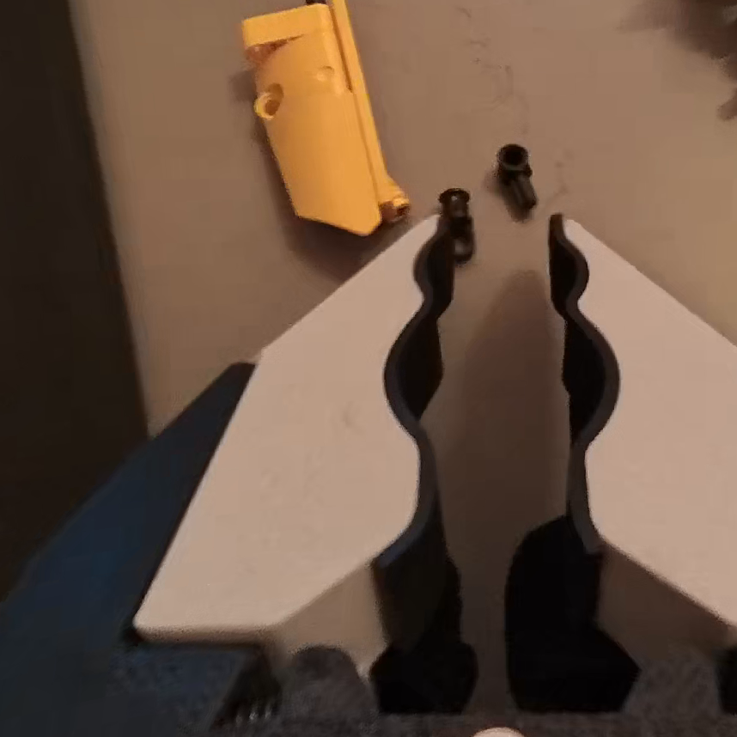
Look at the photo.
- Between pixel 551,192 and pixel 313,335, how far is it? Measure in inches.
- ~3.4 inches
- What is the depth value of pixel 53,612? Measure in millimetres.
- 74 millimetres from the camera.
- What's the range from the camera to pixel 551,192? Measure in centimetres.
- I'd say 16.1 centimetres.
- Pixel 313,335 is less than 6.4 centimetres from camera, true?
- no
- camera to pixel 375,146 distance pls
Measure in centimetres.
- It's about 15.5 centimetres away.
